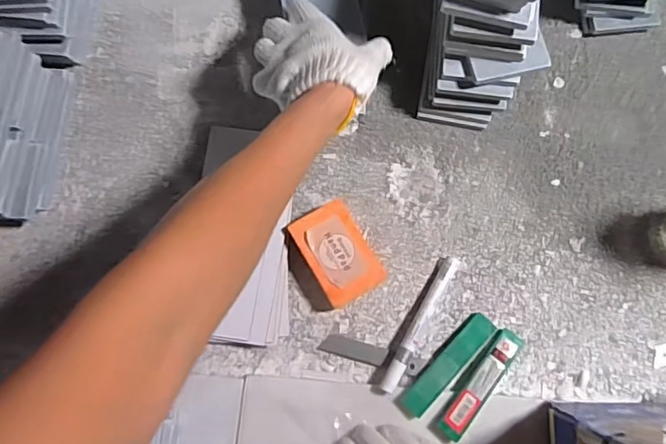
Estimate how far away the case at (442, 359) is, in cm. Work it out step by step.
Opposite edges: (488, 318), (403, 412)
True span across the view ≈ 12.3 cm
Span in pixels = √((488 - 403)² + (412 - 318)²) = 127 px
Focal length ≈ 520 px
Depth = focal length · true span / span in pixels = 520 · 12.3 / 127 = 50.4 cm
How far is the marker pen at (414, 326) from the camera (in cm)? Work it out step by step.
Opposite edges: (452, 257), (383, 392)
True span across the view ≈ 14.9 cm
Span in pixels = √((452 - 383)² + (392 - 257)²) = 152 px
Depth = focal length · true span / span in pixels = 520 · 14.9 / 152 = 51.0 cm
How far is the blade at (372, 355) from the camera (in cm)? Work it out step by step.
Opposite edges: (322, 340), (421, 368)
True span across the view ≈ 10.1 cm
Span in pixels = √((421 - 322)² + (368 - 340)²) = 103 px
Depth = focal length · true span / span in pixels = 520 · 10.1 / 103 = 51.0 cm
